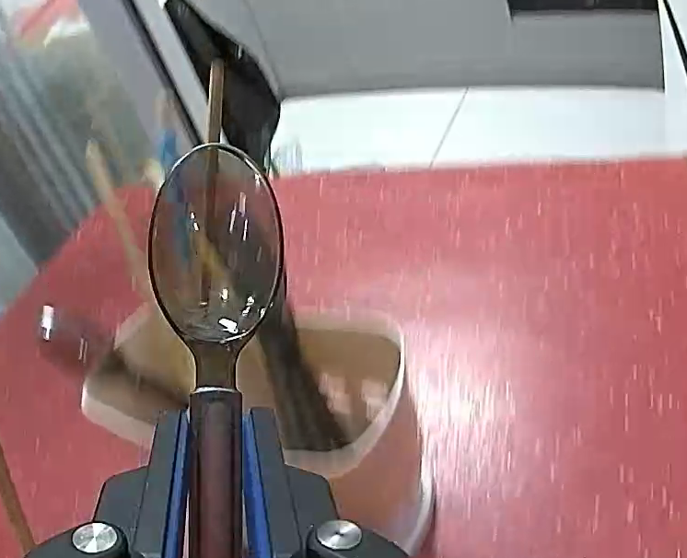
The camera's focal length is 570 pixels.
Question: Range to the surface at <17, 288> (centimetres)? No need to be exact. Reply in plain English.
Answer: The camera is 121 centimetres from the surface at <17, 288>.

Question: Which has the larger depth value, the surface at <261, 123> or the surface at <72, 142>? Reply in plain English.
Answer: The surface at <261, 123> is further.

Question: depth of the surface at <344, 374>
Use centimetres. No need to be exact. Reply in plain English.
Answer: It's roughly 27 centimetres from the lens.

Question: Could you work out the distance between the surface at <17, 288> and the surface at <344, 374> (centimetres)? No need to be exact. Reply in plain English.
Answer: Somewhere around 123 centimetres.

